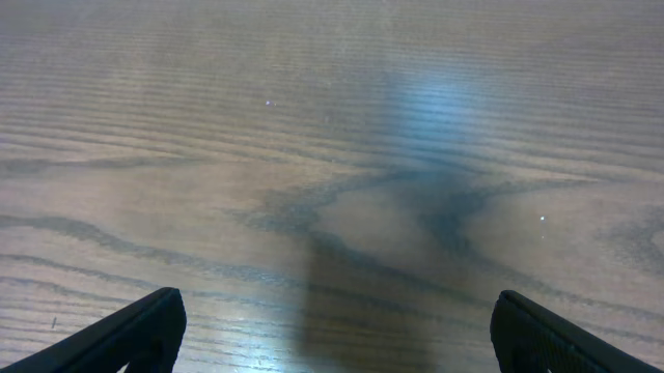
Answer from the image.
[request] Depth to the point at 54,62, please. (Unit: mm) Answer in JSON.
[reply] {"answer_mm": 274}
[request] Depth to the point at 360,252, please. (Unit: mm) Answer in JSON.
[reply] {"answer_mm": 203}
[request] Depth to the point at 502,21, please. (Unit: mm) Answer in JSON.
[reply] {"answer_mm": 257}
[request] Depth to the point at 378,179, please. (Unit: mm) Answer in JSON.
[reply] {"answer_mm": 218}
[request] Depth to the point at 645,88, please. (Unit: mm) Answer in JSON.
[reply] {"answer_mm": 228}
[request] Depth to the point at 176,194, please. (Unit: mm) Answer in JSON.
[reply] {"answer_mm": 225}
